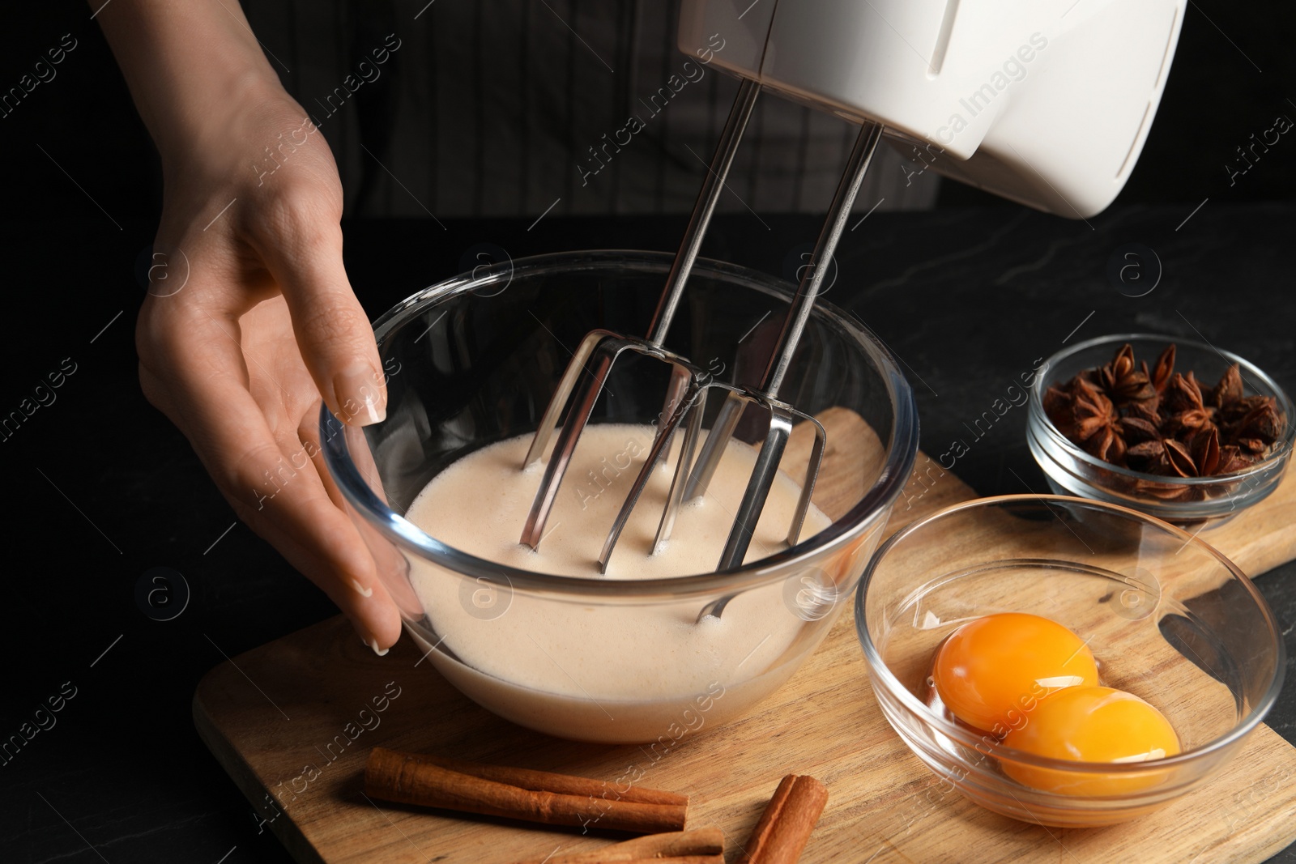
1. What is the real-world size of the glass bowl rim at pixel [635, 585] at its longest (centimeters)? Just the number.
17.2
2. Tell me how wide the cinnamon stick at pixel [515, 794] is. In centimeters, please. Just the number.
1.5
3. Work out how long the cinnamon stick at pixel [515, 794] is. In centimeters, please. Just the number.
9.7
4. Judging by the image, how wide do you think the creamy beige mixture is (centimeters)? Just the number.
11.9
5. So how far is the cinnamon stick at pixel [515, 794] from the glass bowl rim at pixel [635, 585] (centimeters)? Just the number.
9.0
